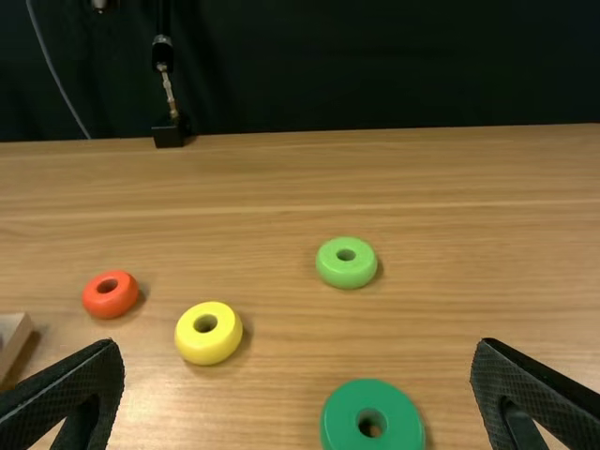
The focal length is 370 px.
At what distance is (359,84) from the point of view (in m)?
0.62

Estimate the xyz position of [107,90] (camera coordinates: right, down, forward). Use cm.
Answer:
(-34.3, -25.1, 66.3)

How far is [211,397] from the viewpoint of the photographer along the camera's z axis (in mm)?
239

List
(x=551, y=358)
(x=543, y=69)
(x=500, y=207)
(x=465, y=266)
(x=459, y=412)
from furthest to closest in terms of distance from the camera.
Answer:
1. (x=543, y=69)
2. (x=500, y=207)
3. (x=465, y=266)
4. (x=551, y=358)
5. (x=459, y=412)

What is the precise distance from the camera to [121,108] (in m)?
0.68

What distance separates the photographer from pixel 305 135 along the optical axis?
591 mm

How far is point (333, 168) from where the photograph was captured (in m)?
0.49

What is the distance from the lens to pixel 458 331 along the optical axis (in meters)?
0.27

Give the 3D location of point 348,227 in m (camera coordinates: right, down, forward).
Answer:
(0.057, 0.001, 0.384)

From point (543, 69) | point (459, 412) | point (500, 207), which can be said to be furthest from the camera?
point (543, 69)

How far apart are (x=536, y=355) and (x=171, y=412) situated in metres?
0.25

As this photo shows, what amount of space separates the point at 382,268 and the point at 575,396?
0.889 feet

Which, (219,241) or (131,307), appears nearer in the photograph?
(131,307)

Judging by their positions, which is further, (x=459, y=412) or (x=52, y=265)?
(x=52, y=265)

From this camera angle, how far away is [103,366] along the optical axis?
0.09 meters

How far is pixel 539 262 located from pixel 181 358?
0.32 meters

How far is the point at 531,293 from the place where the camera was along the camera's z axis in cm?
29.6

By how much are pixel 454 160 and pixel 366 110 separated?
0.699 feet

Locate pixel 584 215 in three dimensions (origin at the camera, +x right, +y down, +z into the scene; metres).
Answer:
(0.306, -0.012, 0.379)

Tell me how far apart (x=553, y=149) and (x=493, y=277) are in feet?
1.02

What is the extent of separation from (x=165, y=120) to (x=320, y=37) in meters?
0.29

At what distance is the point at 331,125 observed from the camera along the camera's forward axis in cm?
66.7

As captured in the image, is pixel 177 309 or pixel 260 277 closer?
pixel 177 309
